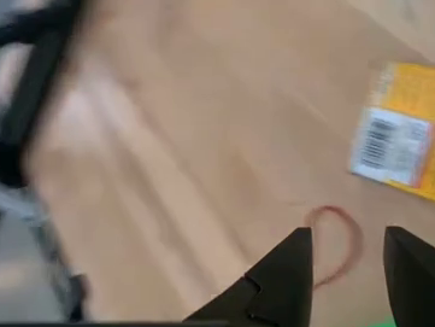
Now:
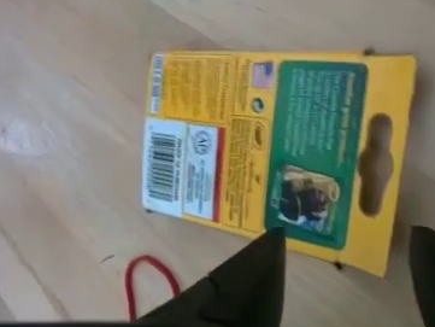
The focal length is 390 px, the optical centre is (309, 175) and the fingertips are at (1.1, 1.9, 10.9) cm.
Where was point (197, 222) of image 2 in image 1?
[394, 186]
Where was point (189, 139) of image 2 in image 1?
[404, 127]
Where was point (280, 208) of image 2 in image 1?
out of view
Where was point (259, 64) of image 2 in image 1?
out of view
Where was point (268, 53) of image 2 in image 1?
out of view
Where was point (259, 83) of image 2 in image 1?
out of view
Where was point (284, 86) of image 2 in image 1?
out of view
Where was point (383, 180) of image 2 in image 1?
out of view
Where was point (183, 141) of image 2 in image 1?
[399, 128]
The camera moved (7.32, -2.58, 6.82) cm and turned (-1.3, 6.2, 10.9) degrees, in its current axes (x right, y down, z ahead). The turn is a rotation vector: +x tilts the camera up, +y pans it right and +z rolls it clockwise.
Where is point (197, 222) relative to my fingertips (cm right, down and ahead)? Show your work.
In image 1: (394, 186)
Lens distortion: small
Without the rotation = (394, 186) rotated by (1.3, -6.2, -10.9) degrees = (351, 165)
Disparity in x = 351 - 197 = 154 px
Pixels from centre = 351 - 309 = 42 px
Depth = (focal length · move right - pixels from centre · move ahead) / disparity = (390 · 7.32 - 42 · 6.82) / 154 = (2854.8 - 286.44) / 154 = 2568.36 / 154 = 16.7 cm
Right of the camera = (x - centre x) · depth / focal length = (197 - 309) · 16.7 / 390 = -4.8 cm
Down from the camera = (y - centre y) · depth / focal length = (222 - 175) · 16.7 / 390 = 2.0 cm
Offset = (right, down, depth) - fingertips = (-4.8, 2.0, 16.7) - (1.1, 1.9, 10.9) = (-5.9, 0.1, 5.8) cm
Would the fingertips close on that exact spot? no
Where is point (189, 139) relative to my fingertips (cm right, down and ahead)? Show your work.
In image 1: (404, 127)
Lens distortion: small
Without the rotation = (404, 127) rotated by (1.3, -6.2, -10.9) degrees = (349, 106)
Disparity in x = 349 - 189 = 160 px
Pixels from centre = 349 - 309 = 40 px
Depth = (focal length · move right - pixels from centre · move ahead) / disparity = (390 · 7.32 - 40 · 6.82) / 160 = (2854.8 - 272.8) / 160 = 2582 / 160 = 16.1 cm
Right of the camera = (x - centre x) · depth / focal length = (189 - 309) · 16.1 / 390 = -5.0 cm
Down from the camera = (y - centre y) · depth / focal length = (139 - 175) · 16.1 / 390 = -1.5 cm
Offset = (right, down, depth) - fingertips = (-5.0, -1.5, 16.1) - (1.1, 1.9, 10.9) = (-6.1, -3.4, 5.2) cm
Would the fingertips close on that exact spot? no
